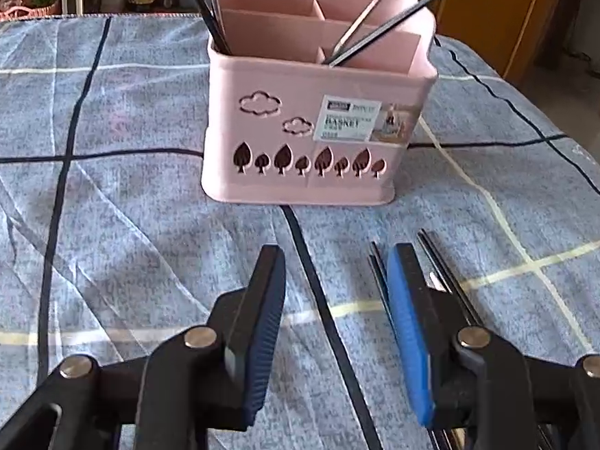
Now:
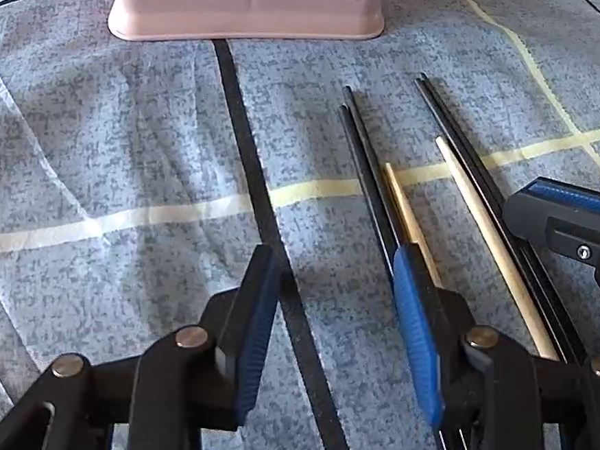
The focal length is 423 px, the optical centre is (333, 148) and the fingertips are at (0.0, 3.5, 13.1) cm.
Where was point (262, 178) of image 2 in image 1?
[325, 300]
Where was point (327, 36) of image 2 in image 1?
[357, 204]
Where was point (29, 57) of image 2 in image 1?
[148, 206]
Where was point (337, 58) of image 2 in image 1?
[365, 221]
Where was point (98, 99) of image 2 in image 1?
[211, 245]
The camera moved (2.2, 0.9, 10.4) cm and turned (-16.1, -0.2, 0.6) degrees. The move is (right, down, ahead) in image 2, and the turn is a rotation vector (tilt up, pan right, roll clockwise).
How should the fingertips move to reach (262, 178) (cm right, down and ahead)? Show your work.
In image 1: (325, 300)
Lens distortion: small
Corrected for the turn = (325, 300) rotated by (16.1, 0.2, -0.6) degrees = (328, 175)
Disparity in x = 328 − 262 = 66 px
Pixels from centre = 328 − 333 = -5 px
Depth = (focal length × move right − pixels from centre × move ahead) / disparity = (423 × 2.2 − (-5) × 10.4) / 66 = (930.6 − (-52)) / 66 = 982.6 / 66 = 14.9 cm
Right of the camera = (x − centre x) × depth / focal length = (262 − 333) × 14.9 / 423 = -2.5 cm
Down from the camera = (y − centre y) × depth / focal length = (178 − 148) × 14.9 / 423 = 1.1 cm
From the fingertips = (right, down, depth) − fingertips = (-2.5, 1.1, 14.9) − (0.0, 3.5, 13.1) = (-2.5, -2.4, 1.8) cm
Between the fingers? no
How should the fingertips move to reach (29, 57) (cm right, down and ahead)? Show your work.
In image 1: (148, 206)
Lens distortion: too large to triangulate
Estimated depth ≈ 16.0 cm
Right of the camera ≈ -14.5 cm
Down from the camera ≈ -4.3 cm
From the fingertips = (right, down, depth) − fingertips = (-14.5, -4.3, 16.0) − (0.0, 3.5, 13.1) = (-14.5, -7.8, 2.9) cm
Between the fingers? no
